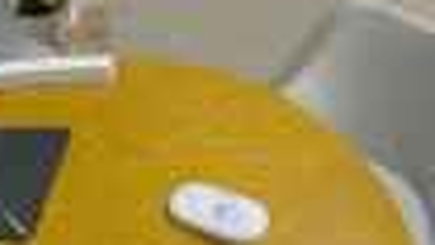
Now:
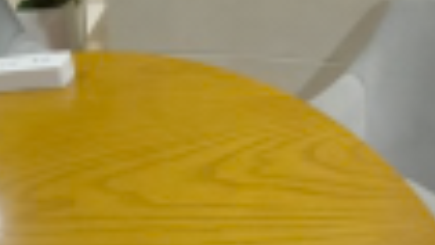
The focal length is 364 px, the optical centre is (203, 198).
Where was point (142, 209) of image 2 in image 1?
[187, 150]
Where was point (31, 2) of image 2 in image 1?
[22, 10]
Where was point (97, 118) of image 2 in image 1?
[143, 101]
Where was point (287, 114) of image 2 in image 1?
[264, 99]
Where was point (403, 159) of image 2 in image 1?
[352, 139]
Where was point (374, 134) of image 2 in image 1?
[329, 119]
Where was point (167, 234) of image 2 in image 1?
[205, 162]
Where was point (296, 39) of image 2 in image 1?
[262, 45]
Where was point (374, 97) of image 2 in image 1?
[326, 90]
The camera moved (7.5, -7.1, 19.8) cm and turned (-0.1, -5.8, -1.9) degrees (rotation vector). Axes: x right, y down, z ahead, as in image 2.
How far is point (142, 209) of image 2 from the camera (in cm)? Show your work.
Same point in image 1: (187, 150)
Lens distortion: small
Without the rotation = (187, 150) rotated by (0.1, 5.8, 1.9) degrees = (225, 149)
Parallax in x = 225 - 142 = 83 px
Pixels from centre = 225 - 203 = 22 px
Depth = (focal length × move right - pixels from centre × move ahead) / parallax = (364 × 7.5 - 22 × 19.8) / 83 = (2730 - 435.6) / 83 = 2294.4 / 83 = 27.6 cm
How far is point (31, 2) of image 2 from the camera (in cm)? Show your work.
Same point in image 1: (22, 10)
Lens distortion: too large to triangulate
Estimated depth ≈ 143.9 cm
